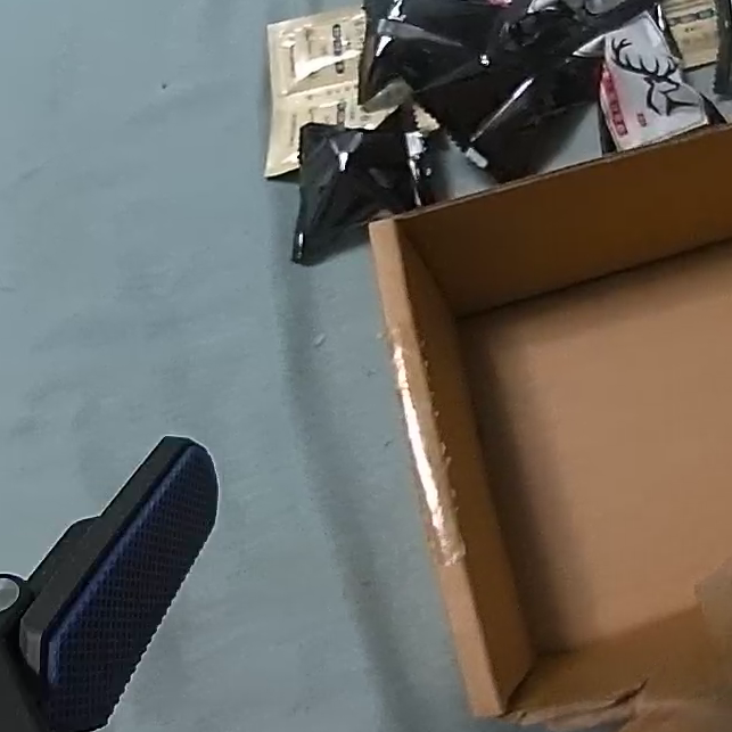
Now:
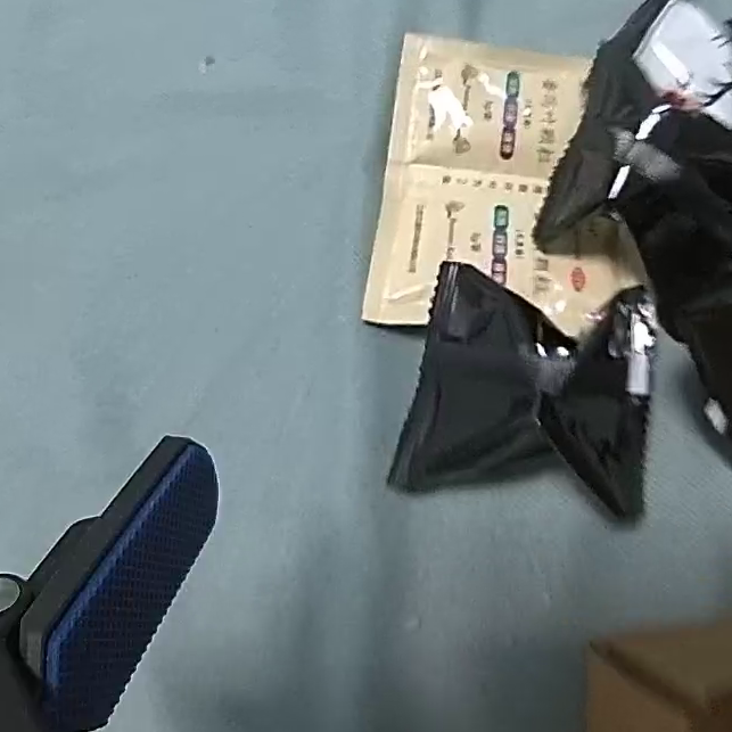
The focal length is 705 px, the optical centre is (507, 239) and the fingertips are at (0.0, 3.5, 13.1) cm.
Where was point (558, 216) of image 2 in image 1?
[365, 84]
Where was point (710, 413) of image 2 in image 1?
[473, 158]
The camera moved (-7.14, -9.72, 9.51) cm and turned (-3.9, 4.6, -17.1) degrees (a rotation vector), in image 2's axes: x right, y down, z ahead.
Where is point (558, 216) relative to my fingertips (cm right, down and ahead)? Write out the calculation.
Match in image 1: (365, 84)
Lens distortion: small
Without the rotation = (365, 84) rotated by (3.9, -4.6, 17.1) degrees = (364, -15)
Disparity in y = -15 - 216 = -231 px
Pixels from centre = -15 - 239 = -254 px
Depth = (focal length * move down - pixels from centre * move ahead) / disparity = (705 * (-9.72) - (-254) * 9.51) / (-231) = (-6852.6 - (-2415.54)) / (-231) = -4437.06 / (-231) = 19.2 cm
Right of the camera = (x - centre x) * depth / focal length = (558 - 507) * 19.2 / 705 = 1.4 cm
Down from the camera = (y - centre y) * depth / focal length = (216 - 239) * 19.2 / 705 = -0.6 cm
From the fingertips = (right, down, depth) - fingertips = (1.4, -0.6, 19.2) - (0.0, 3.5, 13.1) = (1.4, -4.1, 6.1) cm
Between the fingers? no
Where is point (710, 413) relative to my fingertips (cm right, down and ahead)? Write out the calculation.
Match in image 1: (473, 158)
Lens distortion: small
Without the rotation = (473, 158) rotated by (3.9, -4.6, 17.1) degrees = (449, 94)
Disparity in y = 94 - 413 = -319 px
Pixels from centre = 94 - 239 = -145 px
Depth = (focal length * move down - pixels from centre * move ahead) / disparity = (705 * (-9.72) - (-145) * 9.51) / (-319) = (-6852.6 - (-1378.95)) / (-319) = -5473.65 / (-319) = 17.2 cm
Right of the camera ~ 5.2 cm
Down from the camera ~ 4.5 cm
From the fingertips = (right, down, depth) - fingertips = (5.2, 4.5, 17.2) - (0.0, 3.5, 13.1) = (5.2, 1.0, 4.1) cm
Between the fingers? no
